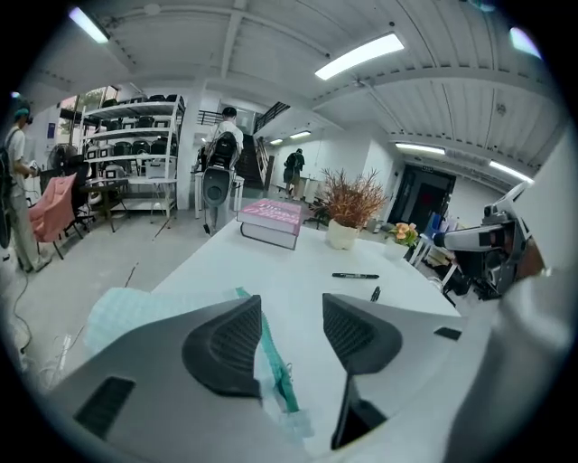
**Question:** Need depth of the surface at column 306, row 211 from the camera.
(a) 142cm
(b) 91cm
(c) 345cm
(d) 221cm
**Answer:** c

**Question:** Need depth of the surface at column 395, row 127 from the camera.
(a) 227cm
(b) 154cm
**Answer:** a

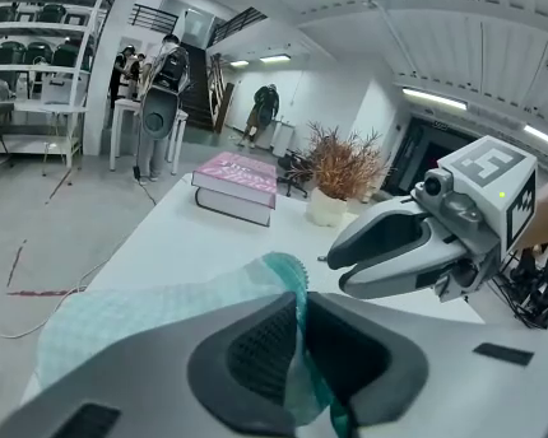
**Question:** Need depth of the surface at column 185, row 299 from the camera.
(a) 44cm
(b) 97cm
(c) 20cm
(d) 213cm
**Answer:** c

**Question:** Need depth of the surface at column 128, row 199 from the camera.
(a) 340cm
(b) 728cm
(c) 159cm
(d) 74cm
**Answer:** c

